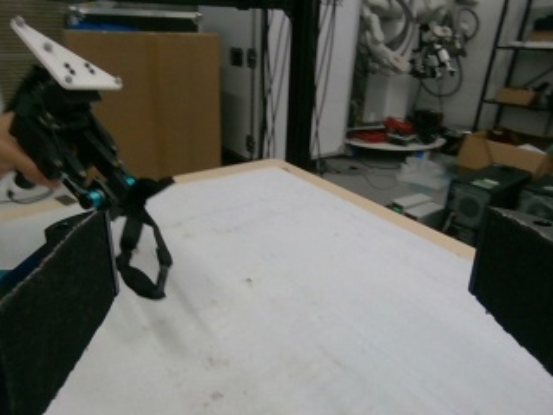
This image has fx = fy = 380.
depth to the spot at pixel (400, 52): 281.5 cm
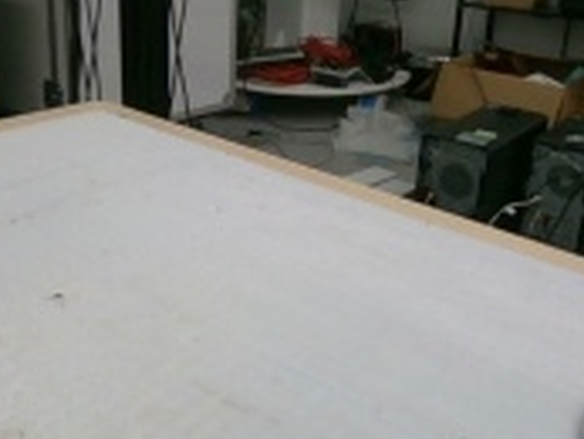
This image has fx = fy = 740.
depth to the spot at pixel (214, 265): 45.4 cm
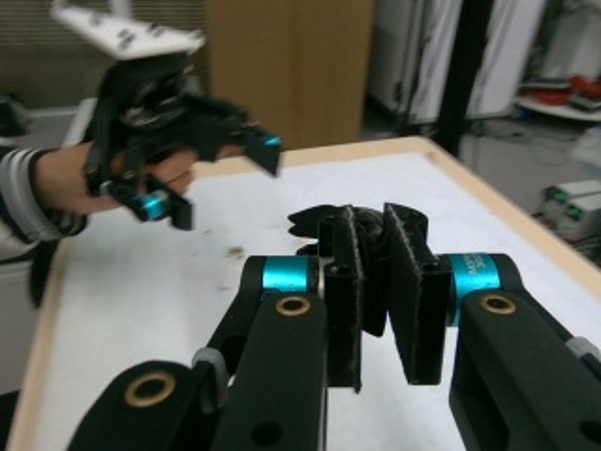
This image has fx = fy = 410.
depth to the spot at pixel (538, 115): 264.6 cm
